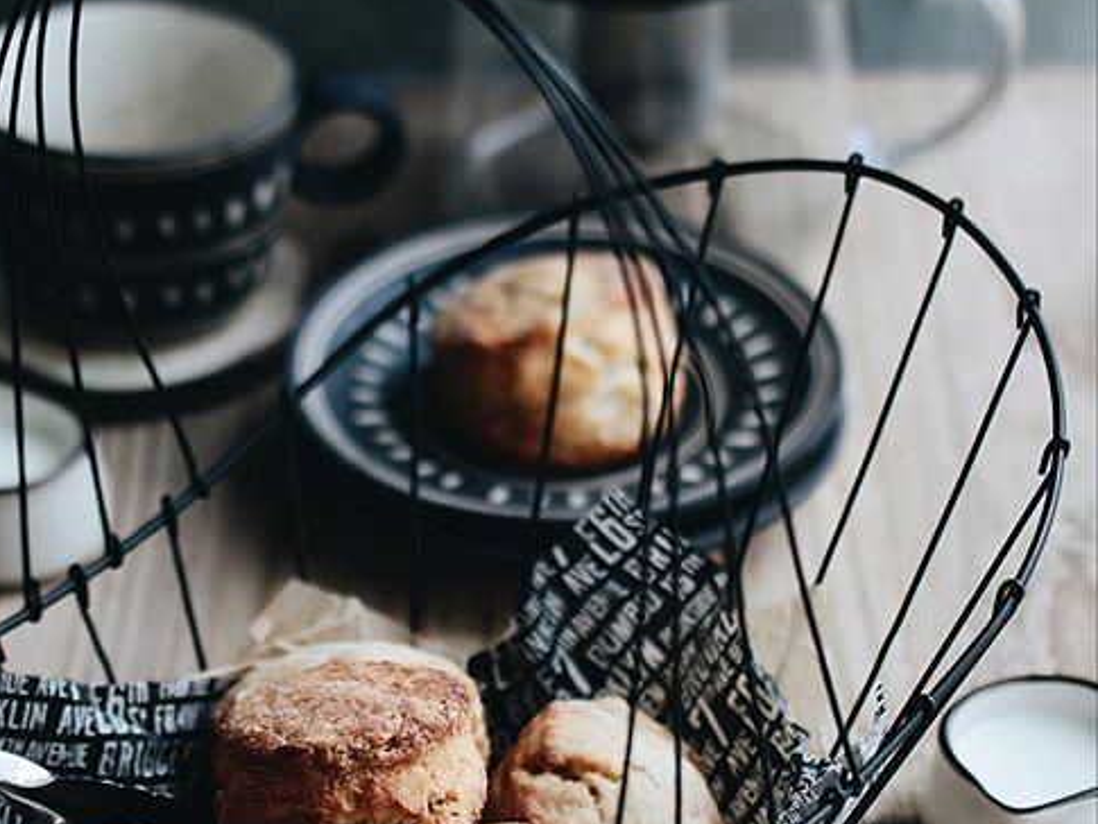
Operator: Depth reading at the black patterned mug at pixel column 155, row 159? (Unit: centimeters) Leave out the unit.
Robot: 98.8
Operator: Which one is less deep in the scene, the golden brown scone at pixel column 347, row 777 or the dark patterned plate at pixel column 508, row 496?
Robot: golden brown scone
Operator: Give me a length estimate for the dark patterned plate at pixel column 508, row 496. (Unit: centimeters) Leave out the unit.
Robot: 15.6
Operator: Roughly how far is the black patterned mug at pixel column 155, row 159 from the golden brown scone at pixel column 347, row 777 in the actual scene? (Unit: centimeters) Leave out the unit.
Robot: 29.1
